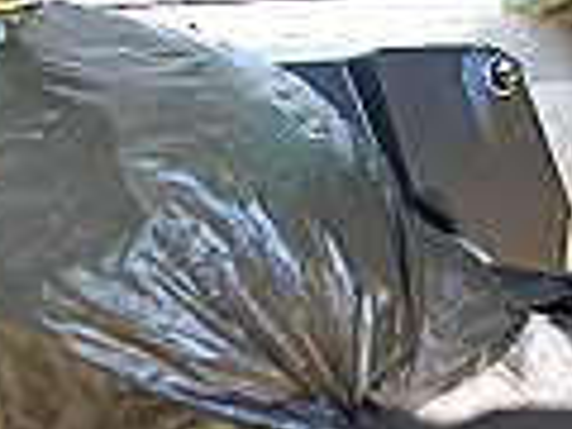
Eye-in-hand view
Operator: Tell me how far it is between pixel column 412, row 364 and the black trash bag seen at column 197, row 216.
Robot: 3 inches
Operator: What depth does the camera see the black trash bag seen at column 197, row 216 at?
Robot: 5 inches
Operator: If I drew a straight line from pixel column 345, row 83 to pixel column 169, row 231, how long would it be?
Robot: 19 inches
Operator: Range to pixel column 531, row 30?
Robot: 43 inches
